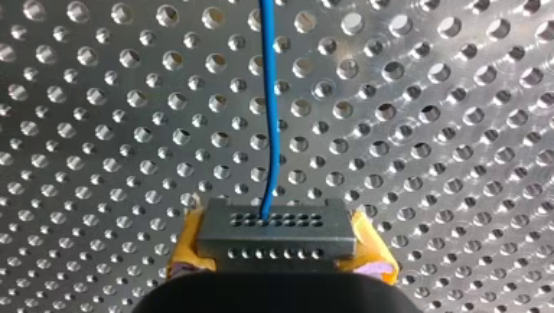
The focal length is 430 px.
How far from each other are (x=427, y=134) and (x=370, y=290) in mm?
150

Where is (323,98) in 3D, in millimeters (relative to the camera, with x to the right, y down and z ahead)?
(22, -27, 206)

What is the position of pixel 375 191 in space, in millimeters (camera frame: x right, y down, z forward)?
(53, 18, 232)

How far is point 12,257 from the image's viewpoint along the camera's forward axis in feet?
0.926

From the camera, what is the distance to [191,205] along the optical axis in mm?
246

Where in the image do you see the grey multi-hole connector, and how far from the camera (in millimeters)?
(277, 232), 115 millimeters

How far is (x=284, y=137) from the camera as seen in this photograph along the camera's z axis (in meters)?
0.218

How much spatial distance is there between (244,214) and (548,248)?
8.10 inches

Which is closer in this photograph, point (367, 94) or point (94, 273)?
point (367, 94)

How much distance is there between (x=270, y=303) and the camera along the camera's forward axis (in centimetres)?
7.4

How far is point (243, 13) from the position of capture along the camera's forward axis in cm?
18.8

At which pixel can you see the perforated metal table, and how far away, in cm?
[71, 123], 22.2 cm

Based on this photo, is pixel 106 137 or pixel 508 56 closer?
pixel 508 56

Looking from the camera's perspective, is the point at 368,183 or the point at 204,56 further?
the point at 368,183

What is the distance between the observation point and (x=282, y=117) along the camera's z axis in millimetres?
212

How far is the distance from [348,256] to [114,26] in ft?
0.483

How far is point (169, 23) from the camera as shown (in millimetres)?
193

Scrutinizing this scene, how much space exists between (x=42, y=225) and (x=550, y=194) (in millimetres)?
285

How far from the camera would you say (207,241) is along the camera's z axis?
113mm
